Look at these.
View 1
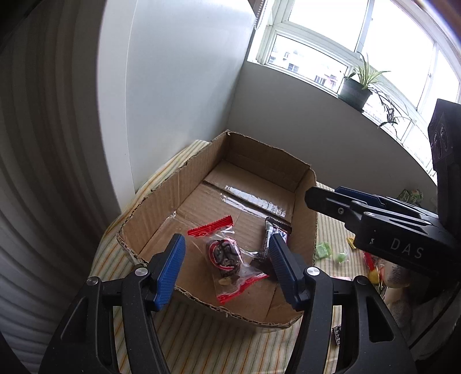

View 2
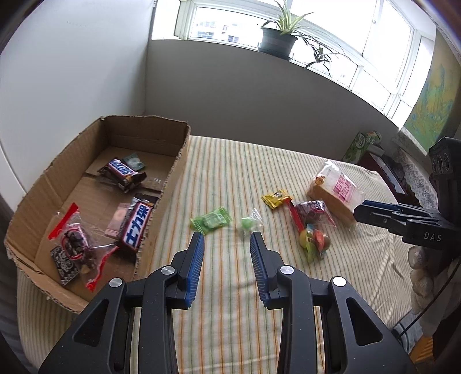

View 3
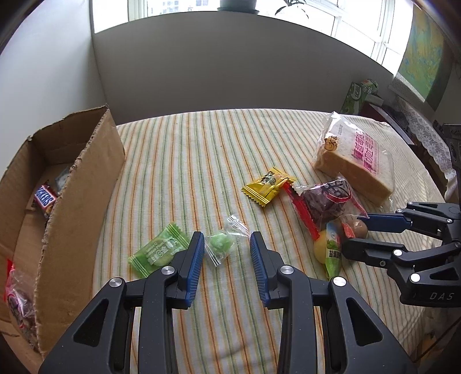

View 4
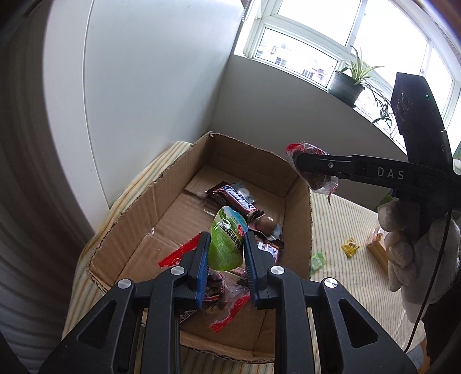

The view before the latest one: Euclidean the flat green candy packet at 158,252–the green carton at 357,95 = 0.98 m
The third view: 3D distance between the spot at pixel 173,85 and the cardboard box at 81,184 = 0.57 m
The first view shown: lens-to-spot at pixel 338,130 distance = 0.62 m
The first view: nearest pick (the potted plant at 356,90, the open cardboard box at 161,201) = The open cardboard box
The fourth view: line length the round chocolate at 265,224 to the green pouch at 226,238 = 0.12 m
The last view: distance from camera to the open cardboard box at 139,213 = 0.15 m
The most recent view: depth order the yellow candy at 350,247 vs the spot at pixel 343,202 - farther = The spot at pixel 343,202
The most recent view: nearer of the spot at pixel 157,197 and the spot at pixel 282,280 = The spot at pixel 282,280
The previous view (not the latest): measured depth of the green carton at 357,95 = 0.60 m
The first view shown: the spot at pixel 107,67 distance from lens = 0.08 m
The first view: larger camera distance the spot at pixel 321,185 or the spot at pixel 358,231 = The spot at pixel 321,185
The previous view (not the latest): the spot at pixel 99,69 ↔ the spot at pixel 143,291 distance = 0.68 m
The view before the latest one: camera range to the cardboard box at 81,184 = 0.09 m
